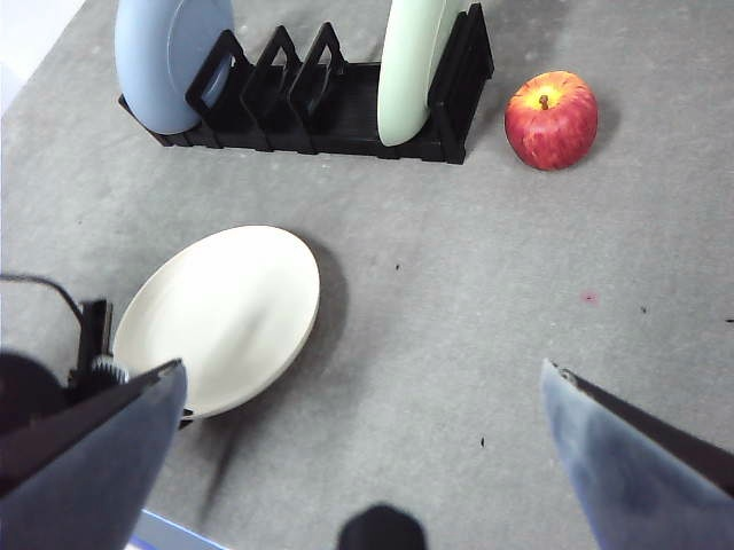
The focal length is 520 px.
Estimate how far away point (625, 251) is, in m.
0.39
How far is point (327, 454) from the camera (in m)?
0.40
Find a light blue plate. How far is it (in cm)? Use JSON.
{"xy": [172, 57], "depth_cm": 51.3}
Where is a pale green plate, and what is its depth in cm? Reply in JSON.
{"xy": [406, 69], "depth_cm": 37.3}
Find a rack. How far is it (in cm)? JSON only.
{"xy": [334, 116], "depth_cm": 56.3}
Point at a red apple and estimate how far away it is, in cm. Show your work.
Position in the image: (552, 120)
Endpoints: (551, 71), (551, 170)
Size in the image = 170 - 71 = 99 px
Real size ≈ 7.7 cm
Depth = focal length * real size / size in the image = 520 * 7.7 / 99 = 40.4 cm
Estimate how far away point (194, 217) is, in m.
0.58
